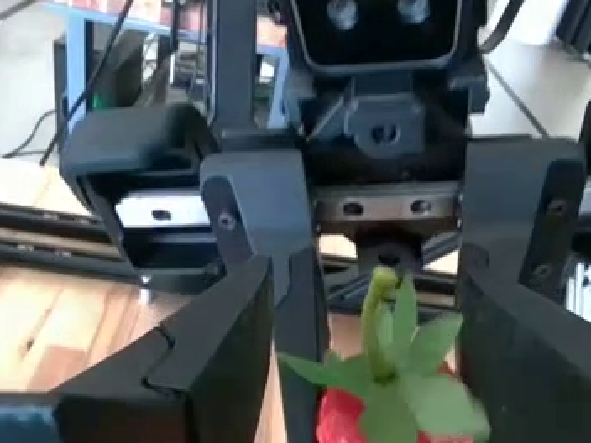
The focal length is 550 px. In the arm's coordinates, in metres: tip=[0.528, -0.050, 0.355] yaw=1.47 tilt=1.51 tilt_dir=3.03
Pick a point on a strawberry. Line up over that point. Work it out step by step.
Strawberry: at (402, 415)
Where the gripper would land: (343, 372)
Gap right in the image: about 0.011 m
Gap up in the image: about -0.010 m
Image right, in the arm's axes = (cos(yaw), sin(yaw)) = (cos(1.47), sin(1.47)) = (0.101, 0.995)
Image up, in the arm's axes = (-sin(yaw), cos(yaw)) = (-0.995, 0.101)
Move = gap right * image right + gap up * image up = 0.011 * (0.101, 0.995) + (-0.010) * (-0.995, 0.101) = (0.011, 0.010) m
Goal = tip + move = (0.528, -0.050) + (0.011, 0.010) = (0.539, -0.040) m
Distance to move = sqrt(0.011^2 + 0.010^2) = 0.015 m
Lined up to begin with (within 0.02 m)? 0.015 < 0.02, so yes
